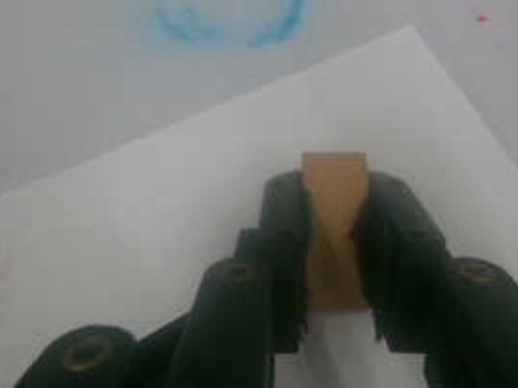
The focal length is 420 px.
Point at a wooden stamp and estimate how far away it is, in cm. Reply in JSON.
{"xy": [335, 226], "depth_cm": 9.3}
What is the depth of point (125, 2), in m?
0.135
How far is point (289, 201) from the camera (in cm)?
8.8
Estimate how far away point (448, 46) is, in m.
0.136
